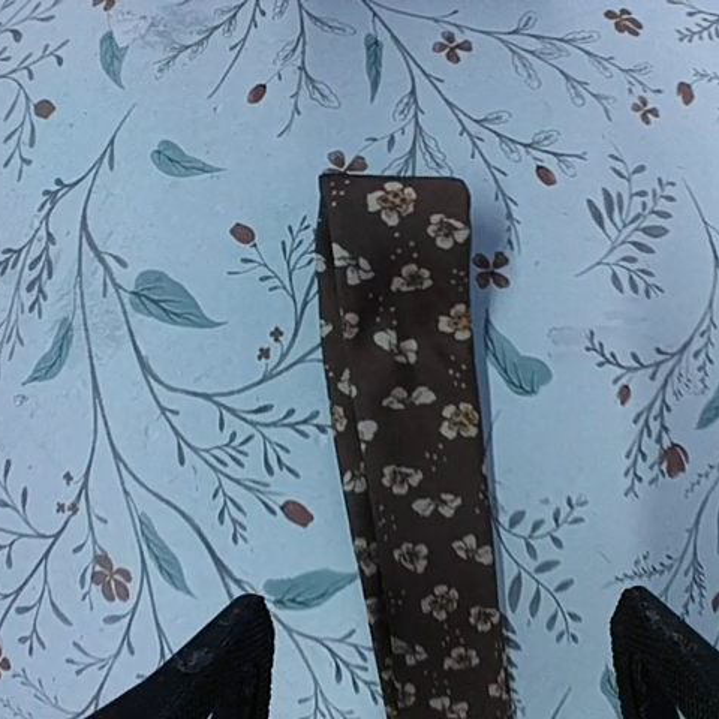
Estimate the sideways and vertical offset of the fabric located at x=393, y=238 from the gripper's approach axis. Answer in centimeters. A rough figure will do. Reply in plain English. The in-plane displacement from the gripper axis to the fabric located at x=393, y=238 amounts to 1 centimetre to the left and 6 centimetres up.
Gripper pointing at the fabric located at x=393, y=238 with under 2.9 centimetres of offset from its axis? no
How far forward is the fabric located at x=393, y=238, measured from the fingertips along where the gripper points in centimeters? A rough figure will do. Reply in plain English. In the pointing direction, the distance still to close between the jaws and the fabric located at x=393, y=238 is 6 centimetres.
